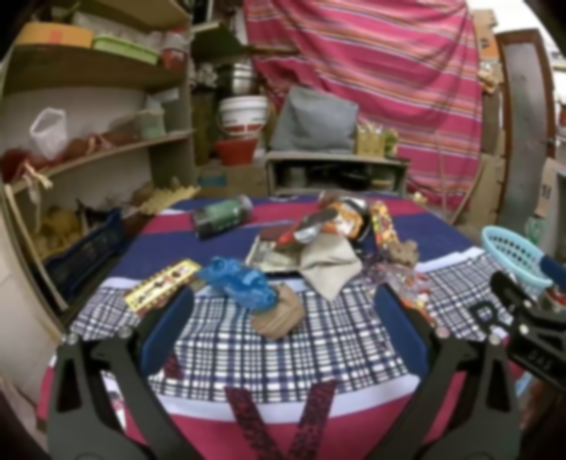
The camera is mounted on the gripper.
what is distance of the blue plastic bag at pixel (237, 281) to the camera About 21.9cm
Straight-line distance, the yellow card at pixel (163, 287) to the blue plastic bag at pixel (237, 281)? About 11.8cm
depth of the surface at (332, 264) About 28.4cm
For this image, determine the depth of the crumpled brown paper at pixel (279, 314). About 20.4cm
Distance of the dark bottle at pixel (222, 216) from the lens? About 41.9cm
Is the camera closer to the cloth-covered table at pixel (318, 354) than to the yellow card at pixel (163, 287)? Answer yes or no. Yes
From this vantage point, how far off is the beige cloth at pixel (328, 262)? About 28.5cm
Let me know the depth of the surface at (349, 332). About 20.9cm
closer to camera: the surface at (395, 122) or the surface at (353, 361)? The surface at (353, 361)
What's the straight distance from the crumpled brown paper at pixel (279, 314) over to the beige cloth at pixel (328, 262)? About 11.1cm
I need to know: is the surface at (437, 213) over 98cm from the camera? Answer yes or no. Yes
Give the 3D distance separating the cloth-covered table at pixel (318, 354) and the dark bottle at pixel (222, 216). About 31.3cm
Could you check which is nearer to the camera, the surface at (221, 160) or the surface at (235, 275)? The surface at (235, 275)
